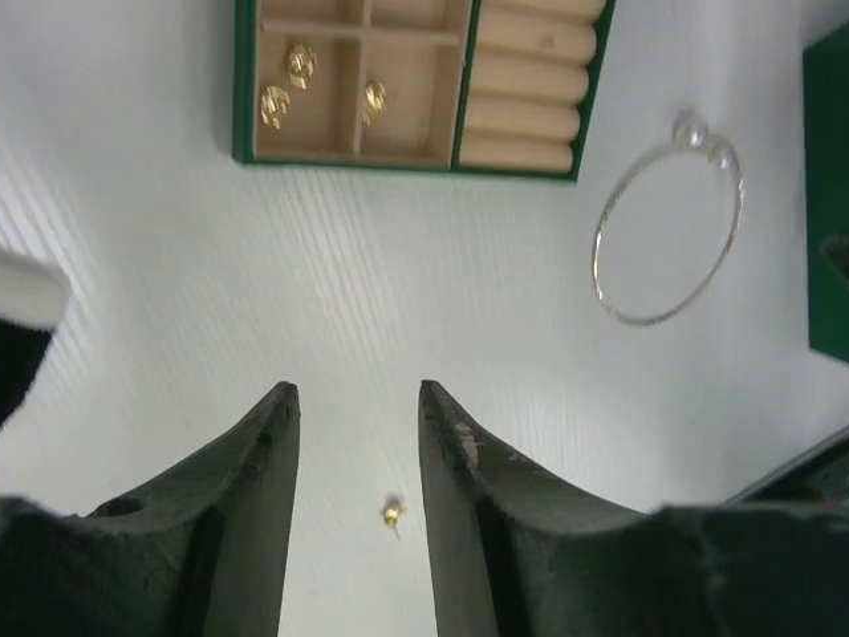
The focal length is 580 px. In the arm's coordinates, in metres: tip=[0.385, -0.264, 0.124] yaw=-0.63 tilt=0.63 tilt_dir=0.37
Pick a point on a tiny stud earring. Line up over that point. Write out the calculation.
Tiny stud earring: pixel (303, 59)
Going straight down, the gripper lands at: (262, 277)
Error right in the image ~ 0.019 m
Error up in the image ~ 0.087 m
Image right, in the arm's axes = (cos(yaw), sin(yaw)) = (cos(-0.63), sin(-0.63)) = (0.808, -0.589)
Image up, in the arm's axes = (-sin(yaw), cos(yaw)) = (0.589, 0.808)
Move = error right * image right + error up * image up = 0.019 * (0.808, -0.589) + 0.087 * (0.589, 0.808) = (0.067, 0.059) m
New position = tip + move = (0.385, -0.264) + (0.067, 0.059) = (0.452, -0.205) m
Length of the move = sqrt(0.067**2 + 0.059**2) = 0.089 m
Lined up already (within 0.02 m)? 0.089 >= 0.02, so no
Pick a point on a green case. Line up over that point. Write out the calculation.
Green case: pixel (399, 43)
Going straight down, the gripper lands at: (262, 277)
Error right in the image ~ 0.058 m
Error up in the image ~ 0.093 m
Image right, in the arm's axes = (cos(yaw), sin(yaw)) = (cos(-0.63), sin(-0.63)) = (0.808, -0.589)
Image up, in the arm's axes = (-sin(yaw), cos(yaw)) = (0.589, 0.808)
Move = error right * image right + error up * image up = 0.058 * (0.808, -0.589) + 0.093 * (0.589, 0.808) = (0.102, 0.041) m
New position = tip + move = (0.385, -0.264) + (0.102, 0.041) = (0.487, -0.223) m
Length of the move = sqrt(0.102**2 + 0.041**2) = 0.110 m
Lined up already (within 0.02 m)? 0.110 >= 0.02, so no
